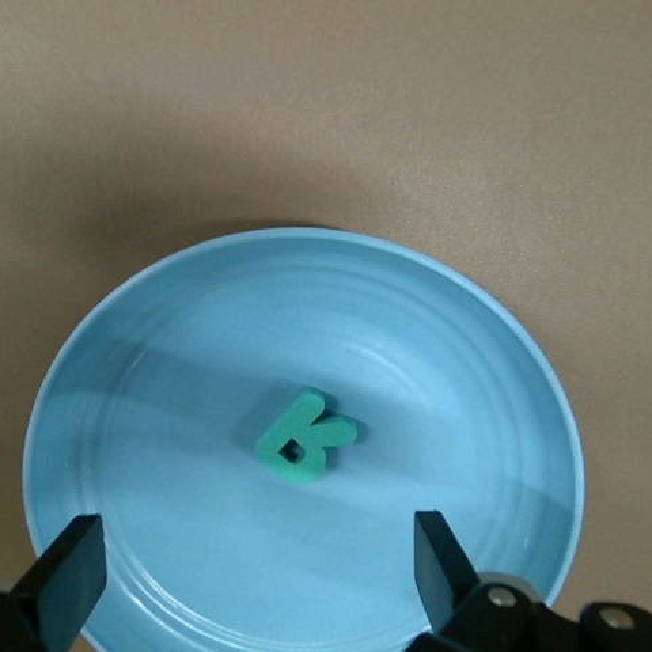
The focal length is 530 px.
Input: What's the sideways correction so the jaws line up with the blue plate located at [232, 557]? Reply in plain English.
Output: About 1.4 centimeters to the left, I think.
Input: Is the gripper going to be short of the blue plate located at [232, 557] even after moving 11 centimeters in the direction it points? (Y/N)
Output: N.
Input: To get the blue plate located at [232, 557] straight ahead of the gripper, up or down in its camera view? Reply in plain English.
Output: The gripper should go down.
